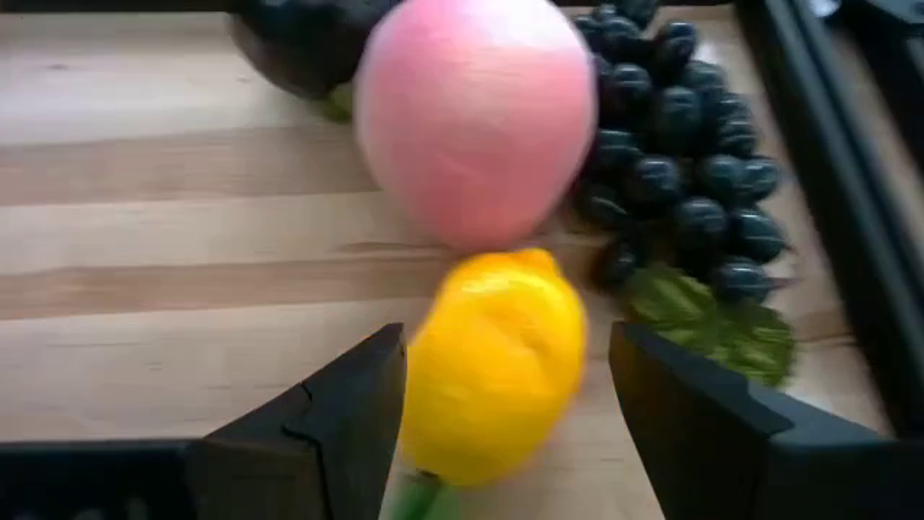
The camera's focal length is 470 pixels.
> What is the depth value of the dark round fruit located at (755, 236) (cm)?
The depth is 16.0 centimetres.
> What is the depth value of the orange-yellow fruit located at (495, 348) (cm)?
The depth is 11.9 centimetres.
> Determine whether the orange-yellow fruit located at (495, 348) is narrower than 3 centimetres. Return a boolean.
false
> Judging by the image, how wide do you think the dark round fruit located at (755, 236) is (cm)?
1.8 centimetres wide.
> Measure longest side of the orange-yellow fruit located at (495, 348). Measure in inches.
Somewhere around 2.7 inches.
